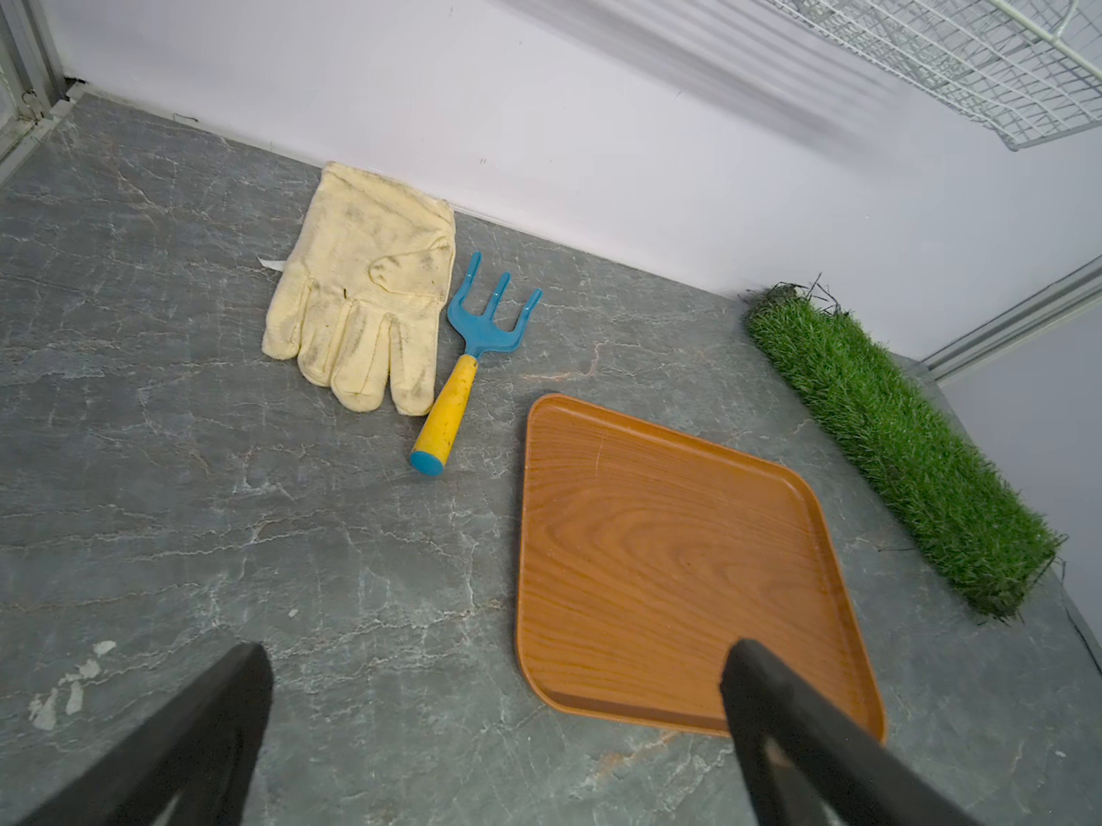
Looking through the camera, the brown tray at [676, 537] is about 0.378 m away.
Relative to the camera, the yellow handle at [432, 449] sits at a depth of 0.319 m.
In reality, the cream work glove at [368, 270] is 0.128 m wide.
